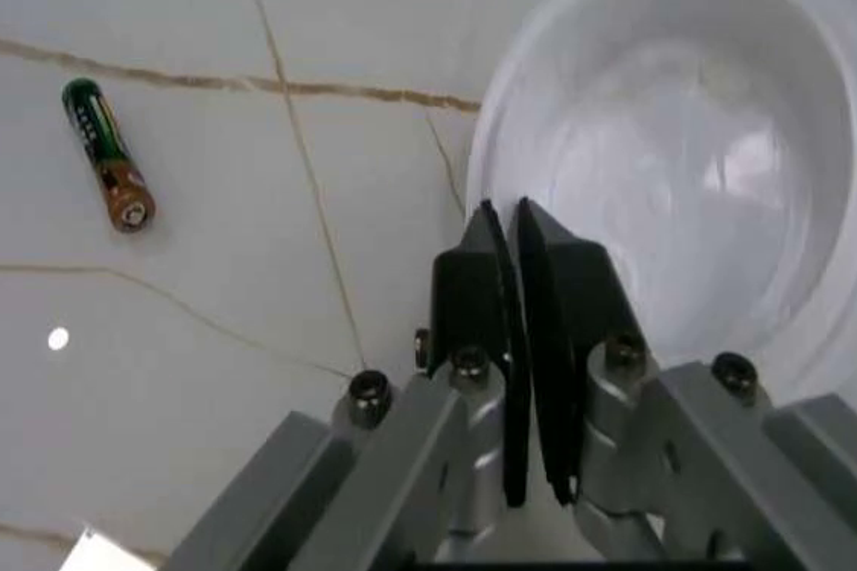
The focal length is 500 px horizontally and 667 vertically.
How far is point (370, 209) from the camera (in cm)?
14.5
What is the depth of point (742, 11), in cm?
13.7
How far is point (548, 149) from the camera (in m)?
0.15
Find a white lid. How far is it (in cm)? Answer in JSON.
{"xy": [734, 153], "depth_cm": 14.0}
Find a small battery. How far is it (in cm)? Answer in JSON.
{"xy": [108, 154], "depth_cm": 12.9}
